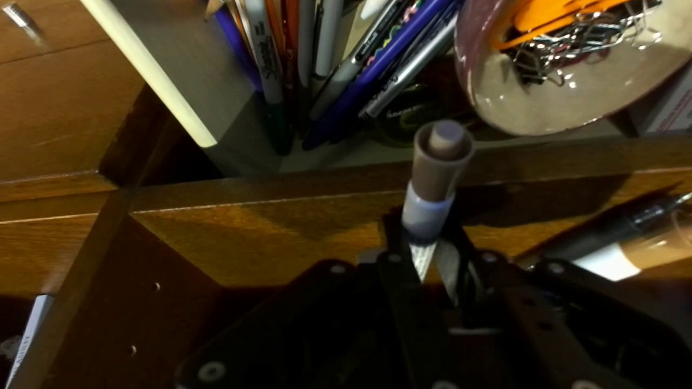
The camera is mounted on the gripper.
The picture puts the point at (611, 125) at a depth of 23.5 cm.
From the pens at (265, 59) to the open drawer at (151, 69) it is 6.7 cm.
Between the white marker at (429, 210) and the pens at (265, 59), the object deeper in the scene is the pens.
